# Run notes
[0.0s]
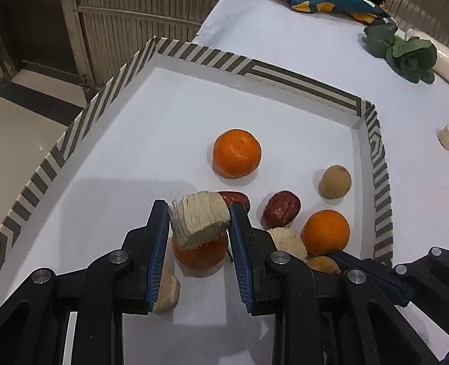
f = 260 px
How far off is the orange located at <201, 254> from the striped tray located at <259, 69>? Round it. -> about 17 centimetres
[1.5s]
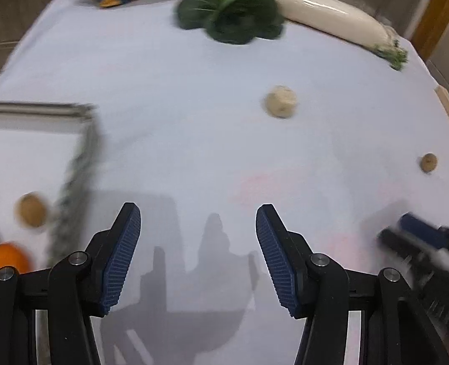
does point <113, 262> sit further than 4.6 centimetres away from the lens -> yes
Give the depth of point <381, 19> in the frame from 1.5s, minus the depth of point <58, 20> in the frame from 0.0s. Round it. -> -35 centimetres
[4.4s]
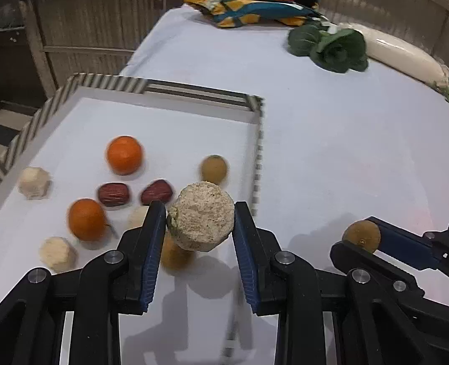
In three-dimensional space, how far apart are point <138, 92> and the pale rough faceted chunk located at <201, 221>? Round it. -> about 21 centimetres
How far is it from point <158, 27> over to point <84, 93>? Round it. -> about 27 centimetres
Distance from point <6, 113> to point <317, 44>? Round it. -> about 193 centimetres
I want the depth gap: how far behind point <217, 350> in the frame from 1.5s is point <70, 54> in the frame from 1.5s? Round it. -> about 11 centimetres
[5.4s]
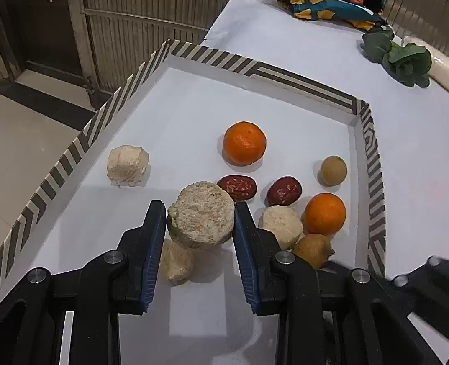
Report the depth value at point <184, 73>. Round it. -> about 26 centimetres
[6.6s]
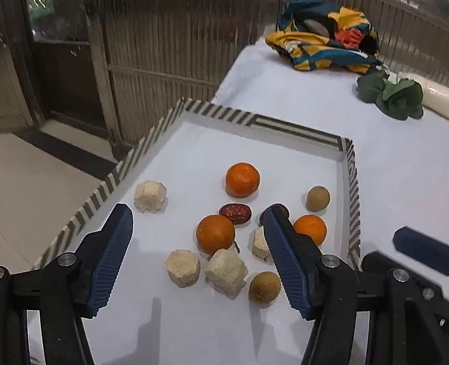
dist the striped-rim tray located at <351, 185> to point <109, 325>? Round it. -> about 26 centimetres
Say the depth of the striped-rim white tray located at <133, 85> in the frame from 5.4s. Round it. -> about 20 centimetres
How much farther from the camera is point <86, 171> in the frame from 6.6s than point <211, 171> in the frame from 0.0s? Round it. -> 112 centimetres
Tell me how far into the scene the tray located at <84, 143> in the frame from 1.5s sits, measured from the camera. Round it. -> about 16 centimetres
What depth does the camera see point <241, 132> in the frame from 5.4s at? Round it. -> about 19 centimetres
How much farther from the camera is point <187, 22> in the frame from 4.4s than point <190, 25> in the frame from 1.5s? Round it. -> 14 centimetres
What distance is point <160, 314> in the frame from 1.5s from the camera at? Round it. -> about 15 centimetres
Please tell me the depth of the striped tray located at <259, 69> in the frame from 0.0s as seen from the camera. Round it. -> about 22 centimetres
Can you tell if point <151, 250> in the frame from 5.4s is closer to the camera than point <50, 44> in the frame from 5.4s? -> yes
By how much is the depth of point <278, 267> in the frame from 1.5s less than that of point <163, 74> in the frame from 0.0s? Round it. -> 15 centimetres
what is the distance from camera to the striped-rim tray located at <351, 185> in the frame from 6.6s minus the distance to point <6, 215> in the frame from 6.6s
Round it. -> about -78 centimetres
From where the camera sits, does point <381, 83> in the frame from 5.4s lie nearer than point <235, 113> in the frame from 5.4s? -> no
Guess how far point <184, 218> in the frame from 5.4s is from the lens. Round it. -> about 11 centimetres
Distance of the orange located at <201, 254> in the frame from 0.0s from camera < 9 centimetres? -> no
